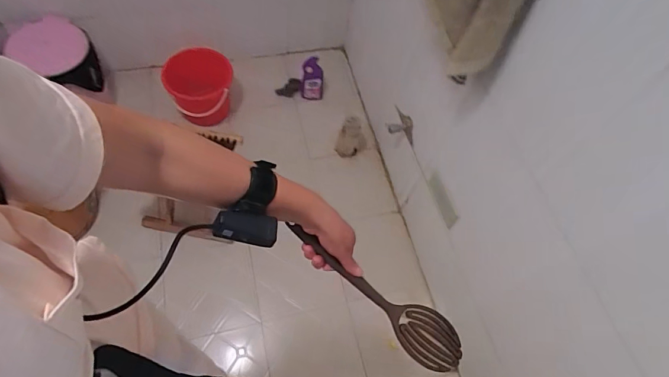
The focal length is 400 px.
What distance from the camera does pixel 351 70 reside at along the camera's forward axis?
164.2 cm

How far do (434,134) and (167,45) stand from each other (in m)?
1.069

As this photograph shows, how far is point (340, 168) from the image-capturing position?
160.9cm

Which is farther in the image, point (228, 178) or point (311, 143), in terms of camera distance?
point (311, 143)

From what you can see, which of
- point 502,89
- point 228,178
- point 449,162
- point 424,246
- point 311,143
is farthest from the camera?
point 311,143

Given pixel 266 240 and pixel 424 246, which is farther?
pixel 424 246

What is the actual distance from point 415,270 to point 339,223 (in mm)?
993

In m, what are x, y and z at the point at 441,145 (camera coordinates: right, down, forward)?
(0.348, -0.139, 1.313)

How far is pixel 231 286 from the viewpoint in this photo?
1358 mm

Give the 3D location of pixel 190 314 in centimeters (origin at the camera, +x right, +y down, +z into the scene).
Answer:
(-47.8, 41.8, 134.3)

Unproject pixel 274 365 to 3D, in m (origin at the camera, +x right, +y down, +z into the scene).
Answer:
(-0.191, 0.562, 1.286)

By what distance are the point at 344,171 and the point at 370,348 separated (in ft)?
2.163

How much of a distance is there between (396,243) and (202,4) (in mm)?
1181

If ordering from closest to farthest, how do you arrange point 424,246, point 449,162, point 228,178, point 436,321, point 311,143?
point 228,178 < point 436,321 < point 449,162 < point 424,246 < point 311,143

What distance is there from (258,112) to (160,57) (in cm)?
42.9

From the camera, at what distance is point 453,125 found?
1250 millimetres

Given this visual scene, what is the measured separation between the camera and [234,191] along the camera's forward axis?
0.451 metres

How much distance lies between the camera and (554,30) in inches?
30.82

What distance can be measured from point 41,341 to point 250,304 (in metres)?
1.167

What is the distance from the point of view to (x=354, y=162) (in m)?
1.577

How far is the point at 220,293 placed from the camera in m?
1.356

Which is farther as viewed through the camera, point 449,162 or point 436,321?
point 449,162

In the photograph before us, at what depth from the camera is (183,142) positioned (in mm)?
419
